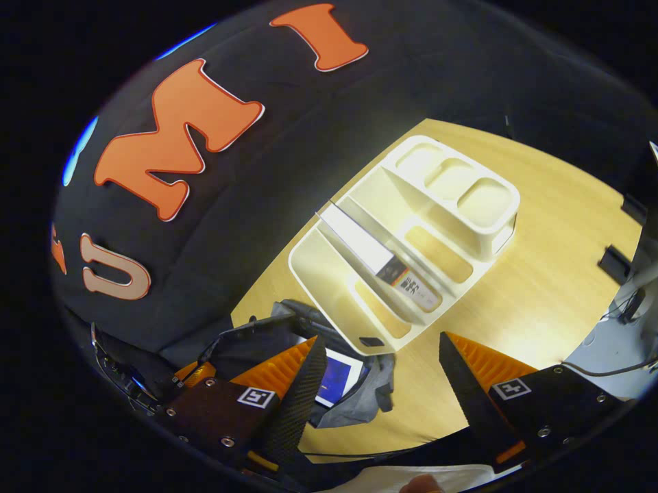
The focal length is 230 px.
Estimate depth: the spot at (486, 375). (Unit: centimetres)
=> about 6.5 cm
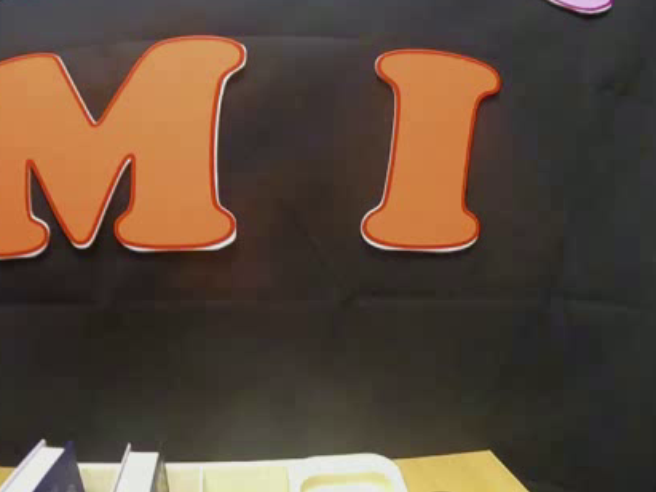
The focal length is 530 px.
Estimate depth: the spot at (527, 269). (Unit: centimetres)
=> about 69.5 cm
